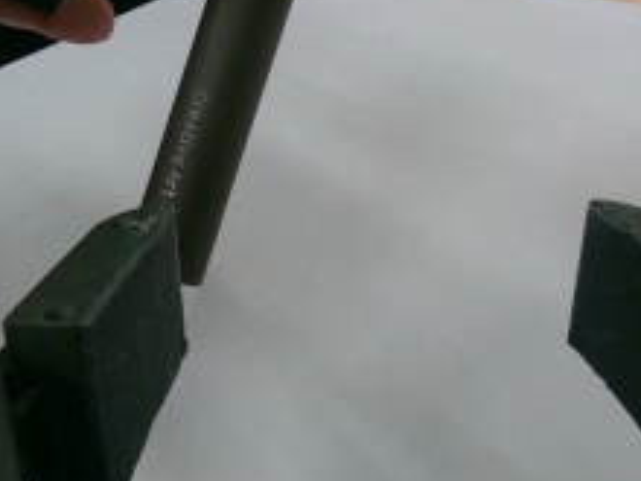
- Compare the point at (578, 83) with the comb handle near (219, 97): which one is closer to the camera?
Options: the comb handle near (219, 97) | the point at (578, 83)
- the comb handle near (219, 97)
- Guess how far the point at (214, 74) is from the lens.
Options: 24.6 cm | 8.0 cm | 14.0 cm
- 14.0 cm
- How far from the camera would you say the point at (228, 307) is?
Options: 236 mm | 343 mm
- 236 mm
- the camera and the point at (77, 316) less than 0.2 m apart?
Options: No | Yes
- Yes
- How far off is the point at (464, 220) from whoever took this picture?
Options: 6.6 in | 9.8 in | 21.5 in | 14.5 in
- 9.8 in
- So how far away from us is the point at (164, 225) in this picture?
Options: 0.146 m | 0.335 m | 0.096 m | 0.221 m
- 0.096 m
